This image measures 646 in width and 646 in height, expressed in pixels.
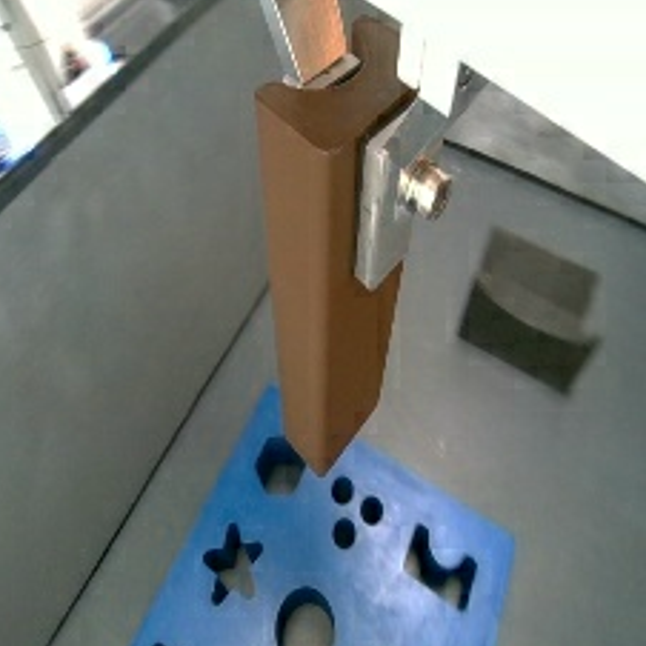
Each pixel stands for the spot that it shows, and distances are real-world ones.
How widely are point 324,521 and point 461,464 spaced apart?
0.151 meters

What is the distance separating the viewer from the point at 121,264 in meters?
0.414

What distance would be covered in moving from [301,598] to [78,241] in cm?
29.7

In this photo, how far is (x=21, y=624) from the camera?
0.349 meters

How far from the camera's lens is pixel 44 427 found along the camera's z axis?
0.365 m

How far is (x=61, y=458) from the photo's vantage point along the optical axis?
372mm

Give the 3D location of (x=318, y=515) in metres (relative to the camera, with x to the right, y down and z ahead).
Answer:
(-0.003, 0.116, 0.358)

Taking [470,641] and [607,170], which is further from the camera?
[607,170]

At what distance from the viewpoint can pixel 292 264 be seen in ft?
0.478

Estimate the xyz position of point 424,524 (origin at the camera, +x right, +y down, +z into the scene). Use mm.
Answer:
(81, 120, 354)

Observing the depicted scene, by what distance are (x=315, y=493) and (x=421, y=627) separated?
0.108m

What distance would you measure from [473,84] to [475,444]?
14.92 inches

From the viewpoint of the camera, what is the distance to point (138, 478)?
1.361 ft

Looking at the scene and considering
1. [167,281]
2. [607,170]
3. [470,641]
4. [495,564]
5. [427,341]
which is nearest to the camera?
[470,641]

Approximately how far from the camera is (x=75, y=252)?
15.30 inches

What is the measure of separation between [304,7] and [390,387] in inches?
14.61

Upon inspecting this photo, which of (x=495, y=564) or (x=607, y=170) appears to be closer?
(x=495, y=564)

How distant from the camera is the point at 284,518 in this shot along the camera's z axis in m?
0.358

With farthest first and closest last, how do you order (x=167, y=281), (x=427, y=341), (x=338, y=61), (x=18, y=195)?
(x=427, y=341), (x=167, y=281), (x=18, y=195), (x=338, y=61)

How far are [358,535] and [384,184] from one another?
282mm

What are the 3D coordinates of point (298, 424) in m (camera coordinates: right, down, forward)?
(-0.012, 0.036, 0.214)

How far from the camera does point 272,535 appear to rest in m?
0.352

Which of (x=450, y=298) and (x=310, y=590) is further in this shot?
(x=450, y=298)
